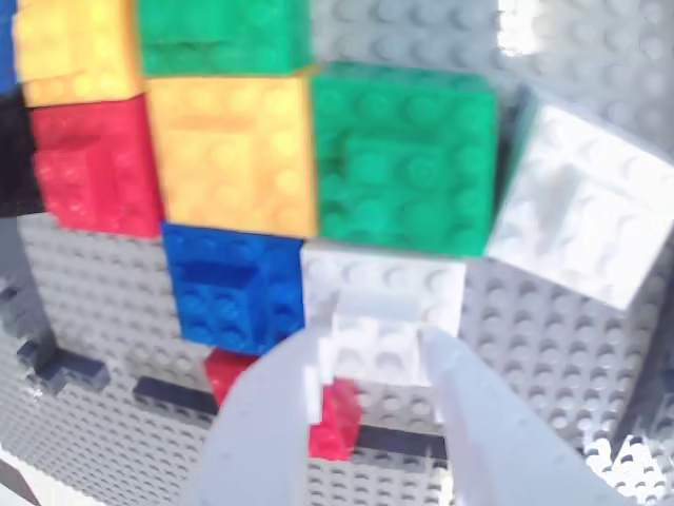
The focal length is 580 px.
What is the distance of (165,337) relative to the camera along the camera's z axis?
0.166 metres

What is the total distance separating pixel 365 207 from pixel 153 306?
0.093m

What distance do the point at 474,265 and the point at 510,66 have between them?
4.7 cm

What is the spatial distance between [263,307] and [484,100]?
0.065 metres

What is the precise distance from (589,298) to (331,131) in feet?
0.244

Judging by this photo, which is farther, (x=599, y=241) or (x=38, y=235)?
(x=38, y=235)

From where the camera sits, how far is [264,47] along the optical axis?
94 mm

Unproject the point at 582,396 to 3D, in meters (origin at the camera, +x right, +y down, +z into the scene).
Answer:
(0.059, 0.046, 0.143)

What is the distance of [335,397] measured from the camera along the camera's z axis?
13.7cm

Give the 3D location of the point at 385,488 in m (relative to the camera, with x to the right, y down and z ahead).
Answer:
(0.006, 0.087, 0.177)

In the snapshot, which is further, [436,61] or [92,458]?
[92,458]

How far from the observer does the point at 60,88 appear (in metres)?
0.106

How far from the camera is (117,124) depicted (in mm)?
108

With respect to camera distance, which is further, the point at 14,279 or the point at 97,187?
the point at 14,279

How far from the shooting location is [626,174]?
92 mm

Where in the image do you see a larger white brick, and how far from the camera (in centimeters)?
(384, 288), 11.5 centimeters

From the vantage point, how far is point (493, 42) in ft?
0.354

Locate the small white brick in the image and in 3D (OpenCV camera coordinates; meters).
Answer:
(376, 334), at (0.001, 0.020, 0.111)

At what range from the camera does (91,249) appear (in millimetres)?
157
